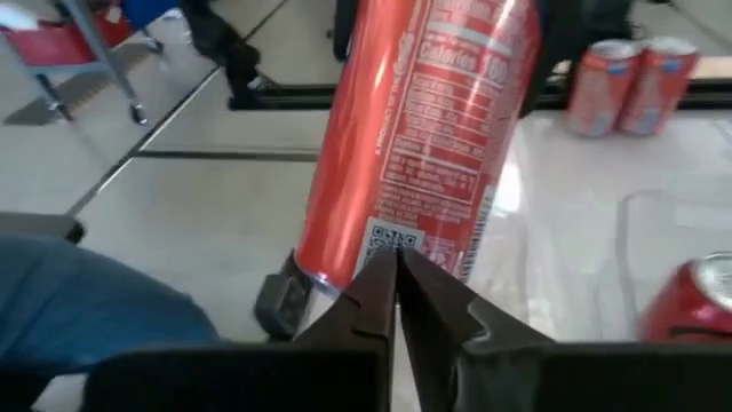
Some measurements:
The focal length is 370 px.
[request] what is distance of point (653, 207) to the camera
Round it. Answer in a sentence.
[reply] Seen from the camera, point (653, 207) lies at a depth of 43 cm.
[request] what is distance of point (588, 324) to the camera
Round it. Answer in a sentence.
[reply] Seen from the camera, point (588, 324) lies at a depth of 34 cm.
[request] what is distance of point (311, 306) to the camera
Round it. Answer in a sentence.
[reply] Seen from the camera, point (311, 306) lies at a depth of 39 cm.
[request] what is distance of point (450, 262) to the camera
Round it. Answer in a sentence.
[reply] Seen from the camera, point (450, 262) lies at a depth of 12 cm.
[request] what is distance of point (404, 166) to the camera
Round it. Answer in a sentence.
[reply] Seen from the camera, point (404, 166) lies at a depth of 11 cm.
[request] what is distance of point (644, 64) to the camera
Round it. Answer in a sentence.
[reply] Seen from the camera, point (644, 64) lies at a depth of 48 cm.
